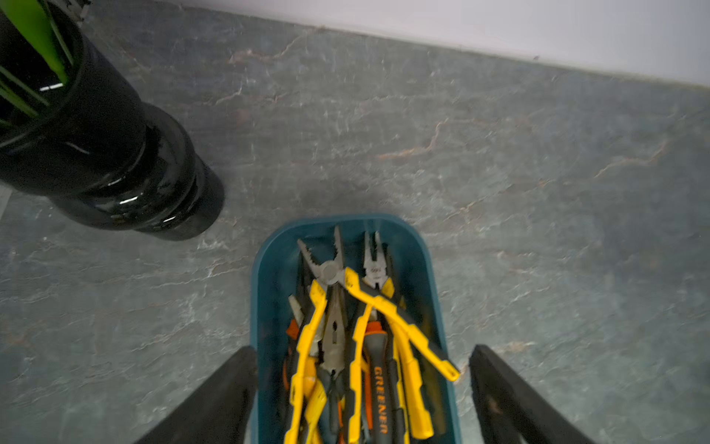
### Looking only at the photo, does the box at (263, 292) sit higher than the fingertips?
yes

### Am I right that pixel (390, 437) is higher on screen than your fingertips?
no

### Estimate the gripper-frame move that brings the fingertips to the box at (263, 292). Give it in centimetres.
left 8.5 centimeters / down 7.0 centimeters / forward 11.1 centimeters

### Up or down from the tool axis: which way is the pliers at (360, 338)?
down

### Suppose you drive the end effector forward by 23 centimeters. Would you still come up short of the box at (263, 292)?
no

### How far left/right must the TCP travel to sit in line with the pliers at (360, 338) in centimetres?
right 0.2 centimeters

